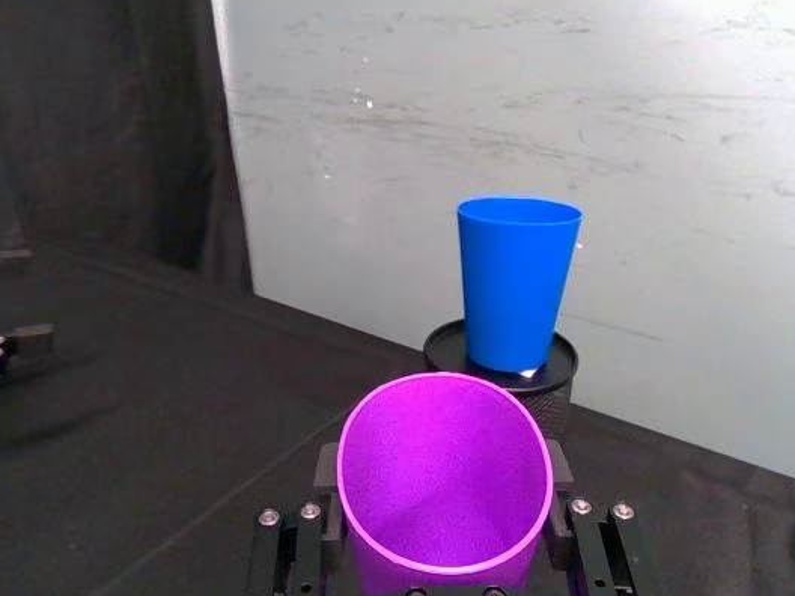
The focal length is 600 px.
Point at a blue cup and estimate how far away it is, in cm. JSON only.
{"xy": [515, 240], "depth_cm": 27.8}
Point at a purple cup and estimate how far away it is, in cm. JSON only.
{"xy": [443, 455], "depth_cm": 17.0}
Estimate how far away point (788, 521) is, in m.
0.344
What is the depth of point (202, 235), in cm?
102.5
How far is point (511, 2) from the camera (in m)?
0.673
